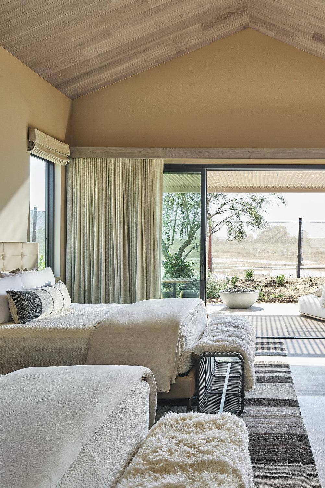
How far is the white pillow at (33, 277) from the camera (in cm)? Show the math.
Edges: (21, 281), (53, 274)
Physical size ~ 28.3 cm
Size in pixels = sqrt((53 - 21)**2 + (281 - 274)**2) = 33 px
Focal length ~ 410 px
Distance = focal length * physical size / size in pixels = 410 * 28.3 / 33 = 351.6 cm
